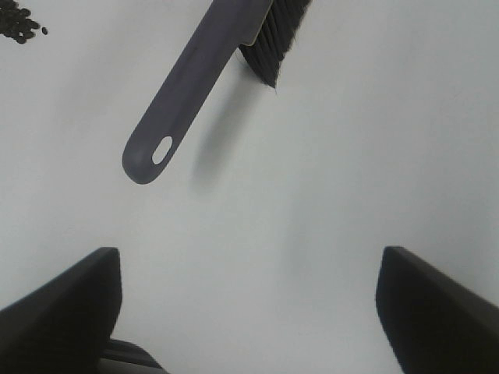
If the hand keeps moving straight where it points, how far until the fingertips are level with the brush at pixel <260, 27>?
~25.1 cm
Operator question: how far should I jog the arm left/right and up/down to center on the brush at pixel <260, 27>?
right 1.5 cm and up 6.9 cm
